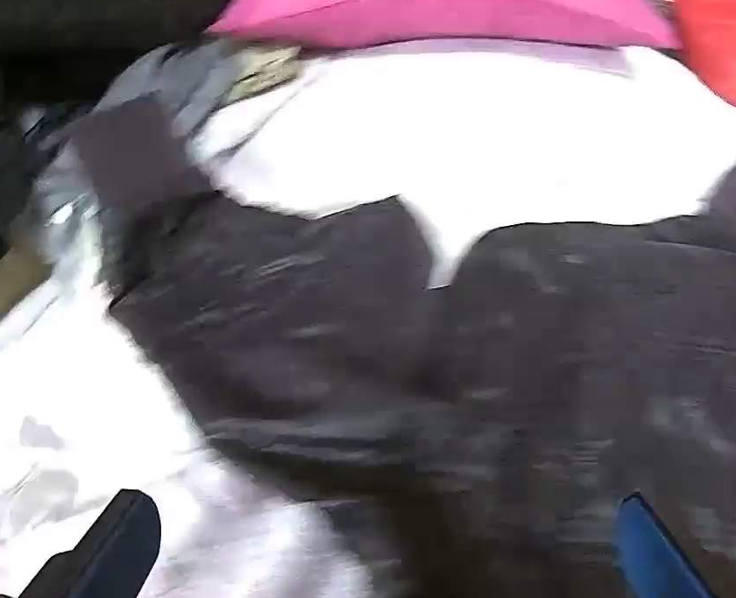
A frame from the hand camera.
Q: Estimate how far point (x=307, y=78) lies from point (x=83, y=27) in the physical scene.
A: about 0.241 m
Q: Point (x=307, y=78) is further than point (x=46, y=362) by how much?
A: about 0.161 m
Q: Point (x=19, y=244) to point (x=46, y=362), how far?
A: about 0.127 m
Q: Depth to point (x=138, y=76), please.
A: about 0.449 m
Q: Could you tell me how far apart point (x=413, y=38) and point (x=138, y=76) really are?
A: about 0.267 m
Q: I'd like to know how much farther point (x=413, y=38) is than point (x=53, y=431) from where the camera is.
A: about 0.180 m
